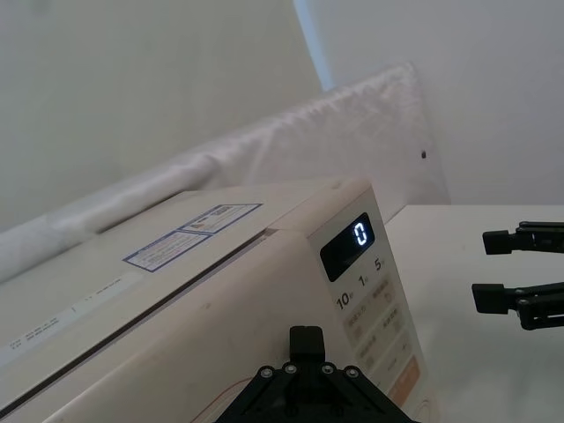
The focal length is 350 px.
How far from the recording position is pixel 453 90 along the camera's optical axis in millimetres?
743

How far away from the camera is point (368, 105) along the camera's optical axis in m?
0.698

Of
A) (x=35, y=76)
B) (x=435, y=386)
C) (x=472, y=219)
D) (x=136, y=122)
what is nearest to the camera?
(x=435, y=386)

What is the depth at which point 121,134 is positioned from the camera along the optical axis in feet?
1.703

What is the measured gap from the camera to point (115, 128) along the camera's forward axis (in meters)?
0.514

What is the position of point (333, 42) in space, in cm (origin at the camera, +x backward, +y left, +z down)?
(-84.5, -11.8, -41.1)

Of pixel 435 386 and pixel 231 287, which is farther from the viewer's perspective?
pixel 435 386

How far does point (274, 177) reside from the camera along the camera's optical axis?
1.787 feet

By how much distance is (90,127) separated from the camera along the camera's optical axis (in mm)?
490

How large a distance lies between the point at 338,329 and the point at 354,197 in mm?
82

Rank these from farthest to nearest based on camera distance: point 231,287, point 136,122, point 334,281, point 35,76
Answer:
1. point 136,122
2. point 35,76
3. point 334,281
4. point 231,287

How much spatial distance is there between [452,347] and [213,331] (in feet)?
1.094

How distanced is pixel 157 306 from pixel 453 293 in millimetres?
418

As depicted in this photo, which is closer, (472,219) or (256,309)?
(256,309)

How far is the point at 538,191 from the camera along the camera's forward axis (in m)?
0.737

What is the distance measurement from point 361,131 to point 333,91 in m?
0.095

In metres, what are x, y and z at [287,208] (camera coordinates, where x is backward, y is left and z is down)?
(-0.225, -0.002, -0.002)

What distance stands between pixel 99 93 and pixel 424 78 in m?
0.647

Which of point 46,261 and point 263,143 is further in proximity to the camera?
point 263,143

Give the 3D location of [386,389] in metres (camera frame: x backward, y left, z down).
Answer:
(-0.247, -0.072, 0.127)

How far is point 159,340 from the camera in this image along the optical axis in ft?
0.482

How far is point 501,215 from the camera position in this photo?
60.8 cm

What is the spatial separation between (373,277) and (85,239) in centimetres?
31.0
